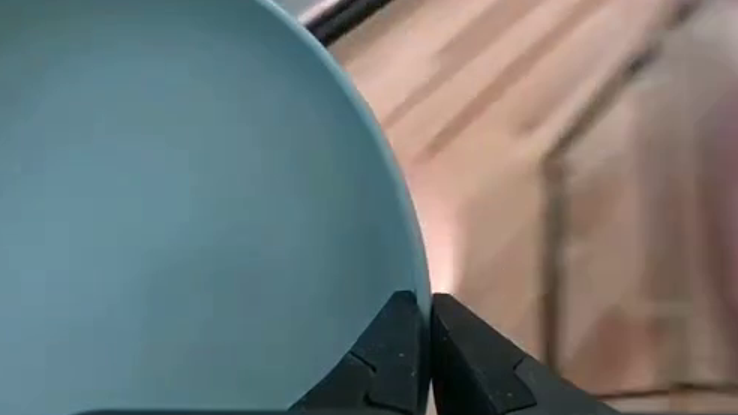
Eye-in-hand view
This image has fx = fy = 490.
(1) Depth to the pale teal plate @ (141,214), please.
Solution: 5.4 in.
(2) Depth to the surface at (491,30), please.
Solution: 18.4 in.
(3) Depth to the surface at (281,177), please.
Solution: 4.9 in.
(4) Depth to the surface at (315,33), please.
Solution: 17.1 in.
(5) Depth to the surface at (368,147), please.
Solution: 4.3 in.
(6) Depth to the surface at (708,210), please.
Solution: 15.8 in.
